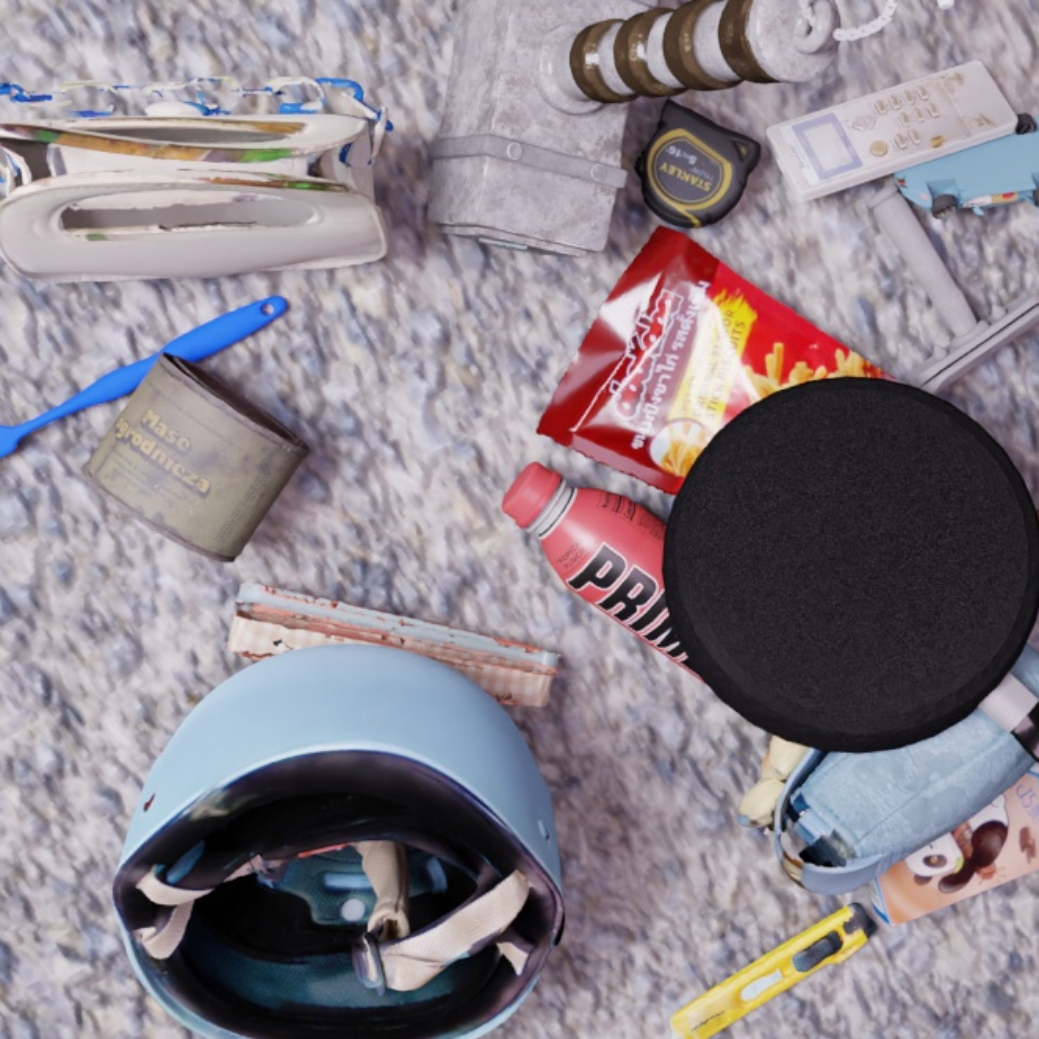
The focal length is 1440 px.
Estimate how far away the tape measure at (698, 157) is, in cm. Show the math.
Edge pixels: (717, 123), (667, 224)
Actual span ≈ 6.2 cm
Span in pixels = √((717 − 667)² + (224 − 123)²) = 113 px
Distance = focal length × actual span ÷ span in pixels = 1440 × 6.2 ÷ 113 = 79.0 cm
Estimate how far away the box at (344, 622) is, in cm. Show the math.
Edge pixels: (233, 616), (550, 688)
Actual span ≈ 18.3 cm
Span in pixels = √((550 − 233)² + (688 − 616)²) = 325 px
Distance = focal length × actual span ÷ span in pixels = 1440 × 18.3 ÷ 325 = 81.1 cm
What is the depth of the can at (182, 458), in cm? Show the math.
Edge pixels: (121, 410), (269, 510)
Actual span ≈ 9.3 cm
Span in pixels = √((269 − 121)² + (510 − 410)²) = 179 px
Distance = focal length × actual span ÷ span in pixels = 1440 × 9.3 ÷ 179 = 74.8 cm
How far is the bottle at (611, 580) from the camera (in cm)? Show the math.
Edge pixels: (529, 464), (691, 673)
Actual span ≈ 15.1 cm
Span in pixels = √((691 − 529)² + (673 − 464)²) = 264 px
Distance = focal length × actual span ÷ span in pixels = 1440 × 15.1 ÷ 264 = 82.4 cm
